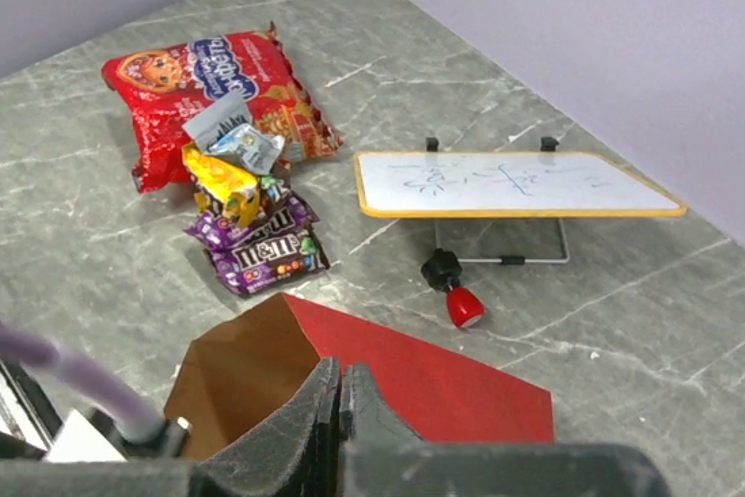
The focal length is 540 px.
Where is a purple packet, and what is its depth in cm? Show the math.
Pixel: (251, 268)
Edges: (218, 275), (322, 248)
Size in pixels = sqrt((322 - 218)**2 + (275 - 248)**2) = 107 px
Real size ~ 11.3 cm
Distance = focal length * real size / size in pixels = 540 * 11.3 / 107 = 57.0 cm
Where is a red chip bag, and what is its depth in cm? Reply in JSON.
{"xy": [167, 84], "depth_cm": 60.5}
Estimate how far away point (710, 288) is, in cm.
60.3
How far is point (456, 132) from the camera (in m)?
0.694
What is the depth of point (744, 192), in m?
0.606
